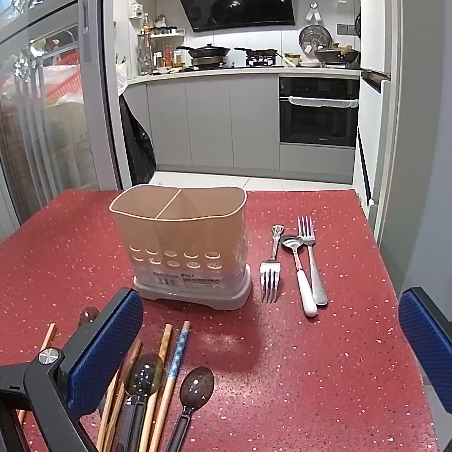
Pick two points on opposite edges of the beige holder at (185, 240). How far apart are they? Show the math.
Actual size ≈ 13.8 cm
Opposite edges: (178, 299), (181, 188)
Size in the image = √((181 − 178)² + (299 − 188)²) = 111 px
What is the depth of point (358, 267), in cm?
41.8
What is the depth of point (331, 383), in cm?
25.7
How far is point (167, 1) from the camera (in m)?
2.15
